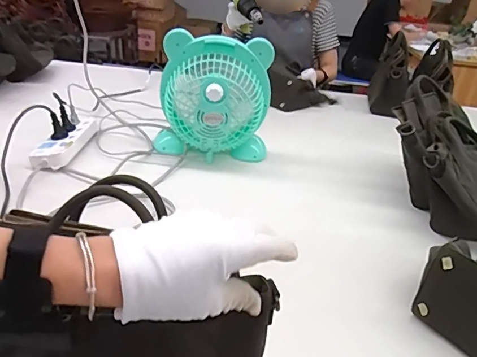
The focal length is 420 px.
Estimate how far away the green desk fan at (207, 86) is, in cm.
88.7
